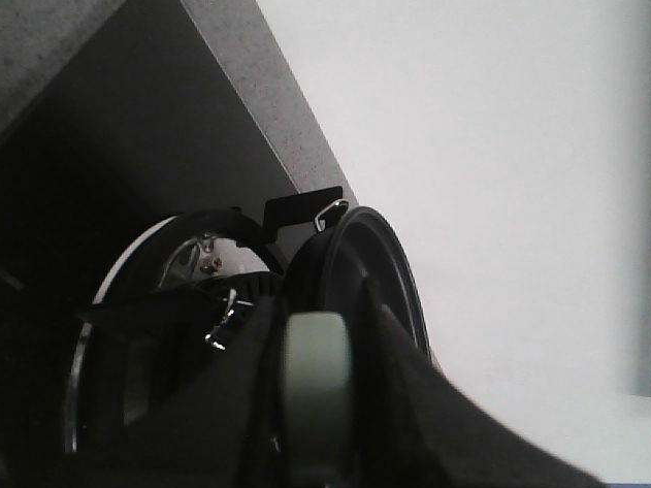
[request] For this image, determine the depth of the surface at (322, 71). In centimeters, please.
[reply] approximately 41.7 centimeters
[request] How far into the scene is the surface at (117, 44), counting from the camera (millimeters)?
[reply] approximately 236 millimeters
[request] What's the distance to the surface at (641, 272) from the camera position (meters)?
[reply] approximately 0.549 meters
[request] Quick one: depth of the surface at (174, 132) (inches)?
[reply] approximately 10.4 inches
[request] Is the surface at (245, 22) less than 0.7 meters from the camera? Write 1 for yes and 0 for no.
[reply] 1
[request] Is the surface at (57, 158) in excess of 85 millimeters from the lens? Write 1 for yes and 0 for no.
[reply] 1
